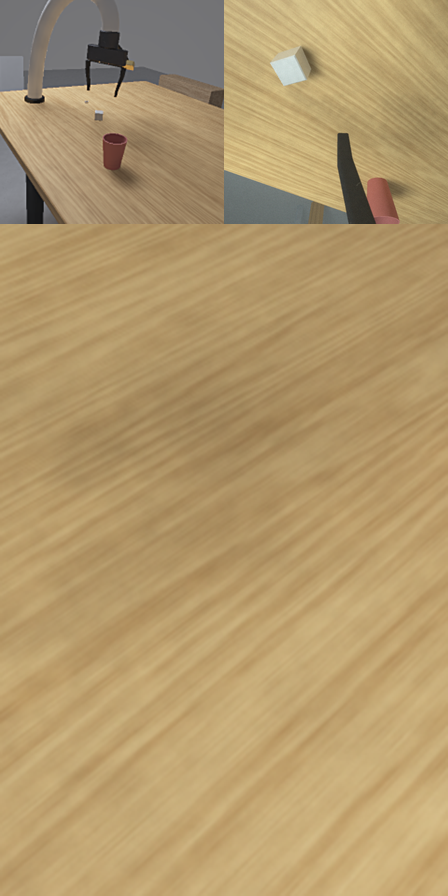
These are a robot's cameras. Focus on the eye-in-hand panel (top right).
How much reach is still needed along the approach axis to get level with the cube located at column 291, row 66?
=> About 8cm.
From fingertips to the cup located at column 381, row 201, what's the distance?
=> About 30cm.
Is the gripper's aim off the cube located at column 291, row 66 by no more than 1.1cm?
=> Nope.
